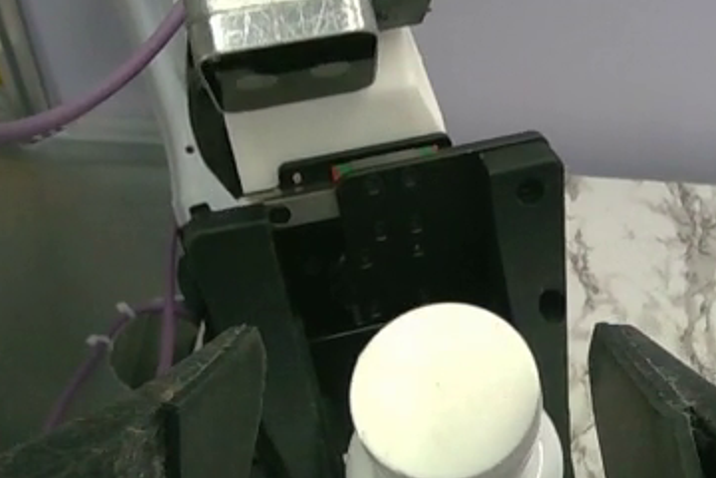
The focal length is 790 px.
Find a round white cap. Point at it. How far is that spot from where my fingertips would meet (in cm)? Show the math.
Where the fingertips would meet: at (427, 339), depth ≈ 14.9 cm
Round white cap: at (444, 389), depth ≈ 15.9 cm
Forward = object depth - fingertip depth = 15.9 - 14.9 = 1.0 cm
Right of the fingertips ≈ 0.3 cm
Down from the fingertips ≈ 1.1 cm
Distance = sqrt(forward^2 + right^2 + down^2) = sqrt(1.0^2 + 0.3^2 + 1.1^2) = 1.5 cm
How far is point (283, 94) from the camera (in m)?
0.204
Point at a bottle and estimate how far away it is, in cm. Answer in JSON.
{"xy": [452, 467], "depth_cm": 14.9}
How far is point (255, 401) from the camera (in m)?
0.141
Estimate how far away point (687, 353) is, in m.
0.642
